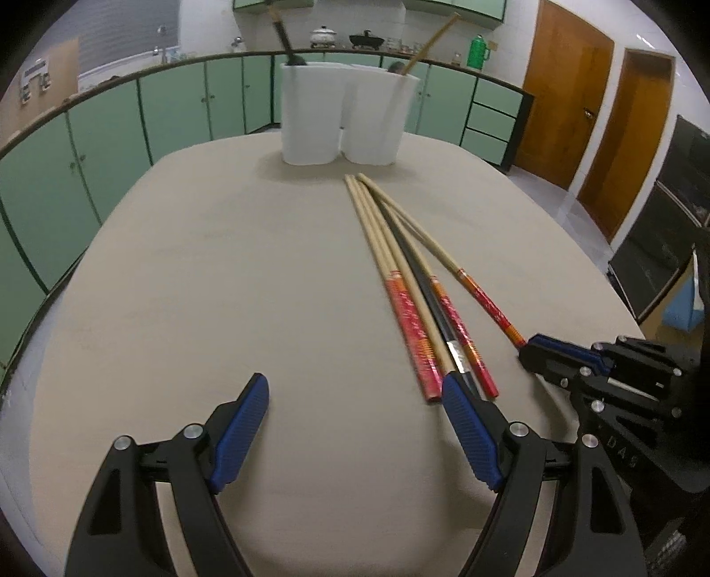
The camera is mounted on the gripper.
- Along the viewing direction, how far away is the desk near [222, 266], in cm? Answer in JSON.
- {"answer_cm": 17.1}
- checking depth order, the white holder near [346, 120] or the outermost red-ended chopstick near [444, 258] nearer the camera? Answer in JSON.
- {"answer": "outermost red-ended chopstick"}
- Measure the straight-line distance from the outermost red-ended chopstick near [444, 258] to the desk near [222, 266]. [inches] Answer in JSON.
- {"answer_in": 6.3}
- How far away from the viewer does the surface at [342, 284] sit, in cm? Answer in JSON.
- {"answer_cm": 17.2}
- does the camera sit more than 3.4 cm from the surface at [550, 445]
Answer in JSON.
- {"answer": true}
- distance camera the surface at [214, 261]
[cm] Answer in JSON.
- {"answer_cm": 17.4}
